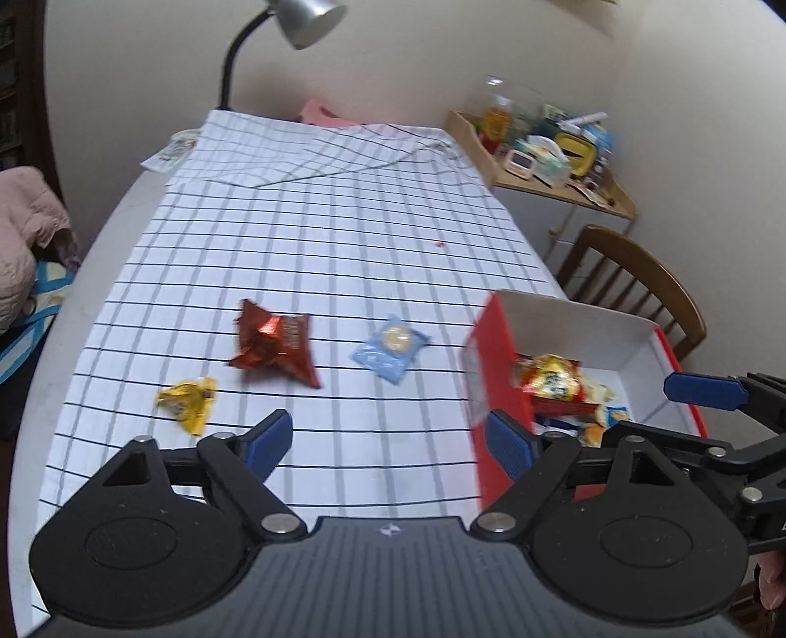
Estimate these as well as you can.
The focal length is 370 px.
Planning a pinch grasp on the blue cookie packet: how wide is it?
56 millimeters
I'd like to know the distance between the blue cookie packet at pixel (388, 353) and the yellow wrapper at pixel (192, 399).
220 millimeters
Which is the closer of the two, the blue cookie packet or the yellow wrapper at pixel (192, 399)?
the yellow wrapper
